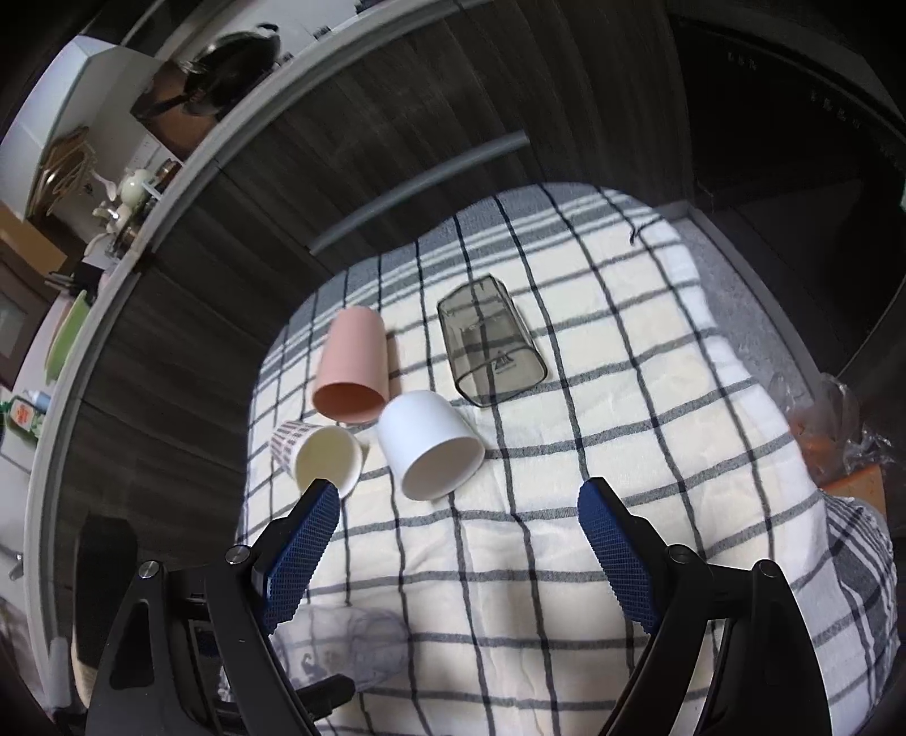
In the camera's image, would moving the pink cup at (351, 368) straight to the right head it toward the smoky square cup at (490, 349)? yes
Quick one: tapping the smoky square cup at (490, 349) to move it nearer the pink cup at (351, 368). right or left side, as seen in the image? right
